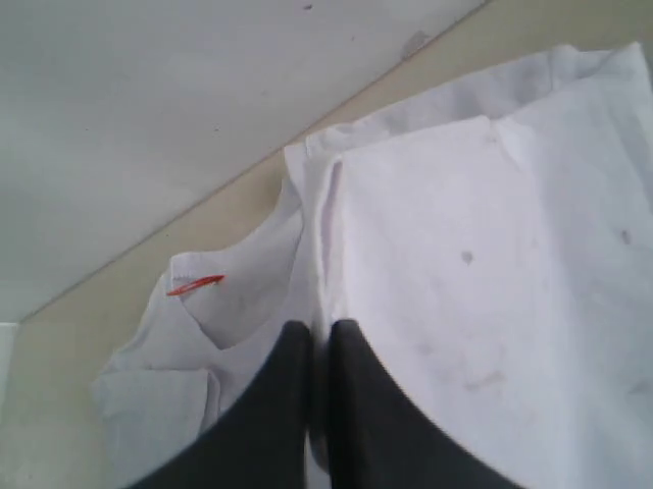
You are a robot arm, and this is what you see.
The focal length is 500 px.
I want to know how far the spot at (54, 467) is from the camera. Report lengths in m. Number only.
0.546
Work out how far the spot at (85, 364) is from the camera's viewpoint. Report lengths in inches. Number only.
21.4
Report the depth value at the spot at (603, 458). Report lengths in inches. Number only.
6.5
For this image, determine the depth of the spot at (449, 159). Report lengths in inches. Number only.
8.1
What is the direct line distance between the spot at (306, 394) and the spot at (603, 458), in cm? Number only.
13.0
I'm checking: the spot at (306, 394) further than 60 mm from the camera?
yes
